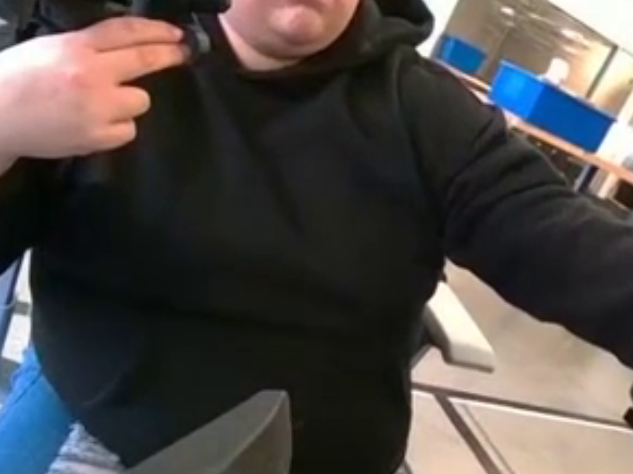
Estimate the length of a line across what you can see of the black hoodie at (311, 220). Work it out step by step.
Actual span ≈ 42.3 cm
Opposite edges: (107, 443), (447, 73)
Span in the image = √((447 - 107)² + (443 - 73)²) = 502 px
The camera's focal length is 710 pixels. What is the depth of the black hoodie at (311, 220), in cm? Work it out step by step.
Distance from the camera = focal length · actual span / span in the image = 710 · 42.3 / 502 = 59.8 cm
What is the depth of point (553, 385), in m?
3.37
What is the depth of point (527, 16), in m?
4.74
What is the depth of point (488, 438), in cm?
263.4
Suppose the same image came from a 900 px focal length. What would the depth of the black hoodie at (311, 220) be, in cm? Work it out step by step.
Distance from the camera = focal length · actual span / span in the image = 900 · 42.3 / 502 = 75.8 cm
